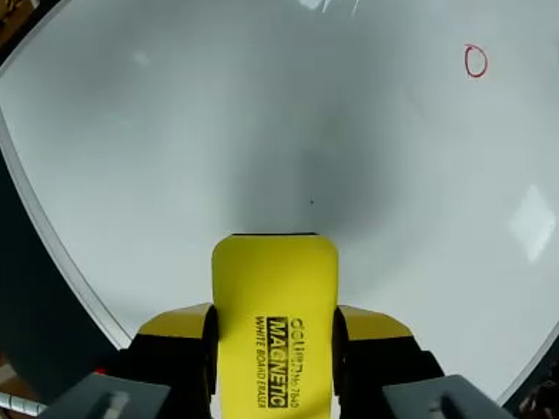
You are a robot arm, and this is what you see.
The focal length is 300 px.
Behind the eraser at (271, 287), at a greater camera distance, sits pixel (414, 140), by 8.3 cm.
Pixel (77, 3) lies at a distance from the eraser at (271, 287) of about 30.2 cm.
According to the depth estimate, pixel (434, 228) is 18.7 cm from the camera.
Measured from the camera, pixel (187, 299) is 18.6 cm away.
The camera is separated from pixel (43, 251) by 18.5 cm.
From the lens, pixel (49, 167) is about 18.5 cm away.
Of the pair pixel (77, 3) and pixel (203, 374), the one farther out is pixel (77, 3).
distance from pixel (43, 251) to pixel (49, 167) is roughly 6.8 cm
